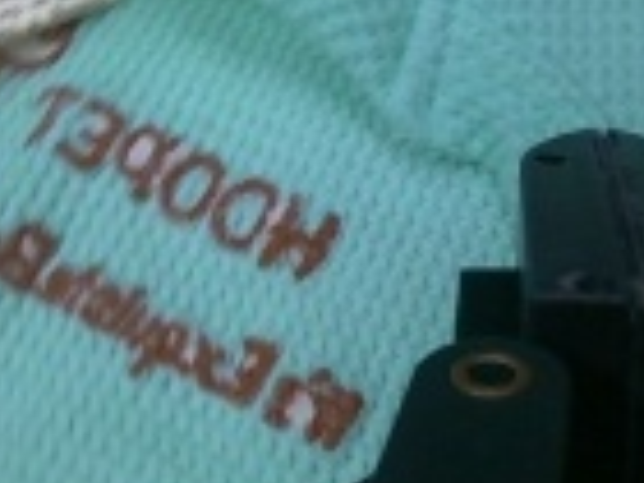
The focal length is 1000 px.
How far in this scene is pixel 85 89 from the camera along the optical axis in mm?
117

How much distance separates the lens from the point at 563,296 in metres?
0.072

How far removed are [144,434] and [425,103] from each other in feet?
0.137

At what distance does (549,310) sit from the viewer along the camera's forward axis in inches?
2.86

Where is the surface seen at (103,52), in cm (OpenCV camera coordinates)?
(-2.5, -2.2, 12.1)

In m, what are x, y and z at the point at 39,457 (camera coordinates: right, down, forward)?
(-0.025, 0.019, 0.100)

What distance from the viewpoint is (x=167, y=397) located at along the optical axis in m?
0.099

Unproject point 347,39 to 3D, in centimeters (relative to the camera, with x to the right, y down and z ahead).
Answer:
(0.3, -2.2, 10.8)

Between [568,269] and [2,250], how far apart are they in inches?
2.40

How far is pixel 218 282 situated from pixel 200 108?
21 mm

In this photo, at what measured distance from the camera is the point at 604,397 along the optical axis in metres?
0.073

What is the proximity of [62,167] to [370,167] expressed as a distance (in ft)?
0.109

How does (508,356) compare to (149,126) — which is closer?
(508,356)

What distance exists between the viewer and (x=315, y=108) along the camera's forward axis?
0.355ft

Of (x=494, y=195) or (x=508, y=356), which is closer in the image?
(x=508, y=356)

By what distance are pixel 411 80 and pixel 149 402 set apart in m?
0.041

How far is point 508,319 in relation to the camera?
8.1 centimetres

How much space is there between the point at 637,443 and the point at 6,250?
0.067m

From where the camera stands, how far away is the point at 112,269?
4.10 inches

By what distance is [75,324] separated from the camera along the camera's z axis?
10.3 centimetres
